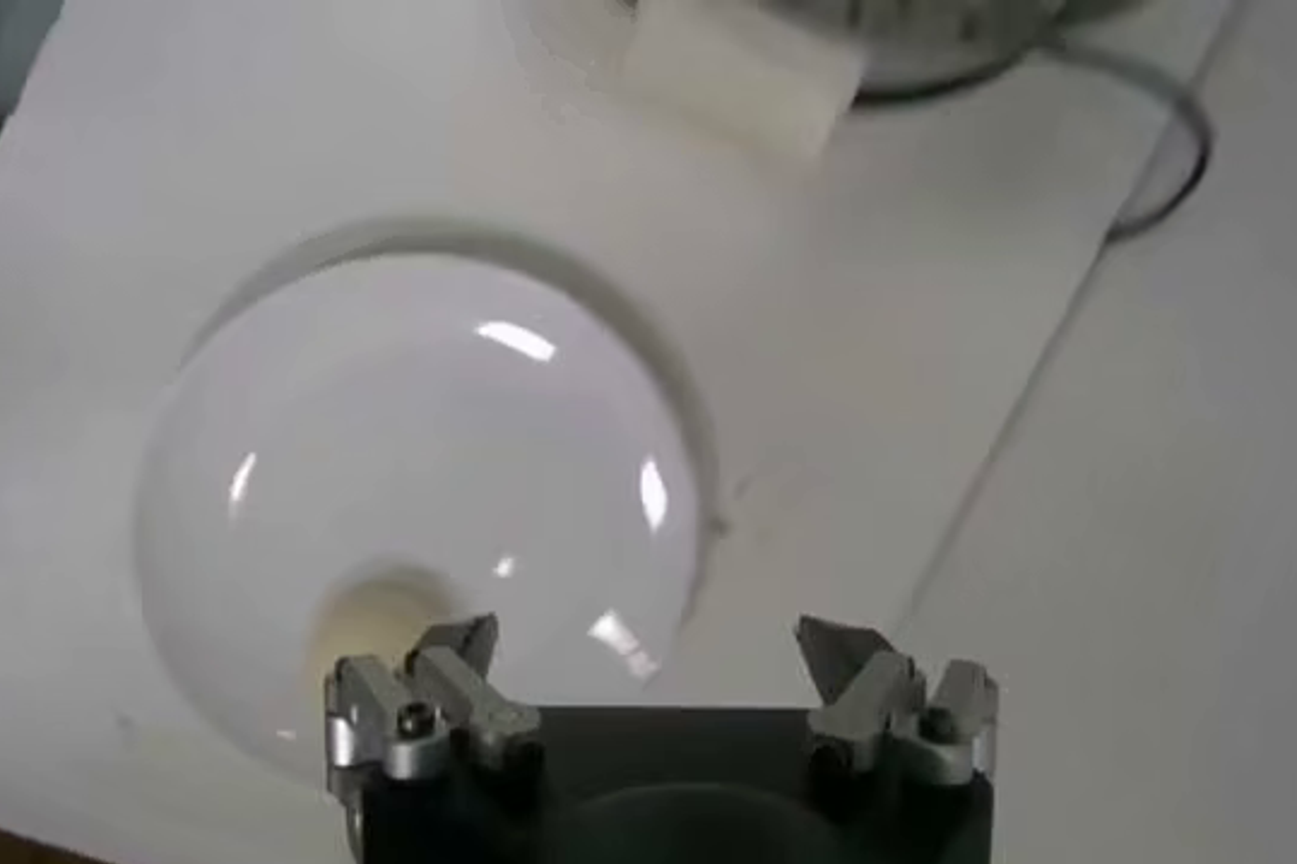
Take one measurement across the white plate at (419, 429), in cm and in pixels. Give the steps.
Real size ≈ 30.9 cm
Edge pixels: (141, 576), (677, 427)
Size in the image = √((677 - 141)² + (576 - 427)²) = 556 px
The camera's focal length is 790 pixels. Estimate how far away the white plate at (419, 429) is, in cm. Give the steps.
Depth = focal length · real size / size in the image = 790 · 30.9 / 556 = 43.9 cm
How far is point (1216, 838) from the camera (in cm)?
61.7
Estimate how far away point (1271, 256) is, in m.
0.547
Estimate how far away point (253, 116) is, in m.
0.408
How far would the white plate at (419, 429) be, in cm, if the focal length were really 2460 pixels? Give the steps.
Depth = focal length · real size / size in the image = 2460 · 30.9 / 556 = 136.7 cm
